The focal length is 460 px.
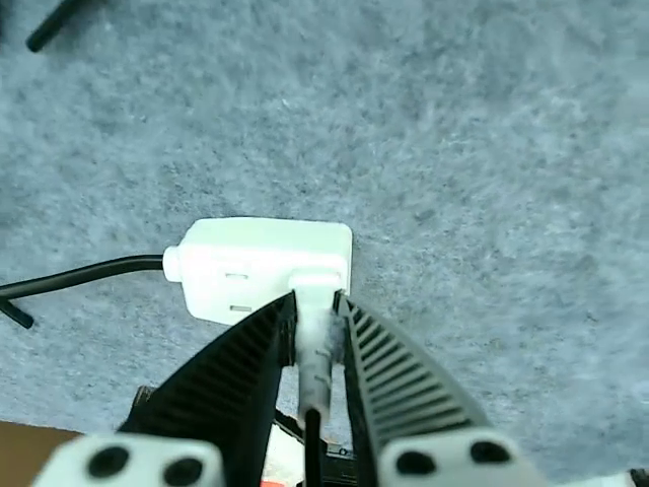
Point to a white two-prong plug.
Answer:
[316, 284]

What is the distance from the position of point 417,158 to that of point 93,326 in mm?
168

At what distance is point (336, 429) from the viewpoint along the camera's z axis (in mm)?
244

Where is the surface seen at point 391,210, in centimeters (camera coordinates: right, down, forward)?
(1.9, -0.9, 12.7)

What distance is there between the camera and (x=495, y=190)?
0.377ft

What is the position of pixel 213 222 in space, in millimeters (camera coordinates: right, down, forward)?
(-35, -7, 144)

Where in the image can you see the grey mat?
(486, 153)

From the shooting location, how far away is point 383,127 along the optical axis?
109 mm

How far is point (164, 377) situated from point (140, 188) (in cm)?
12.9

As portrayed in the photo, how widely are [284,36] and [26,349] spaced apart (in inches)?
8.93

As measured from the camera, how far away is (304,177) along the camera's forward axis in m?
0.12

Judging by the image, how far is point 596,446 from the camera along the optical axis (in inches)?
7.85

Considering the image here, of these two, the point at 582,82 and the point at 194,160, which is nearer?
the point at 582,82

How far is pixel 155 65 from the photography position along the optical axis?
0.356 feet

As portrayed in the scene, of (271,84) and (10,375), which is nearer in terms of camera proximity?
(271,84)

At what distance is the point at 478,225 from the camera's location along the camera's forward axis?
124 millimetres

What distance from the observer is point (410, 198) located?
0.12 metres

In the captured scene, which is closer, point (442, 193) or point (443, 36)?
point (443, 36)

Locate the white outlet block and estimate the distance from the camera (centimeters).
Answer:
(253, 255), 13.7 centimeters

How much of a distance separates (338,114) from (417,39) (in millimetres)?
25
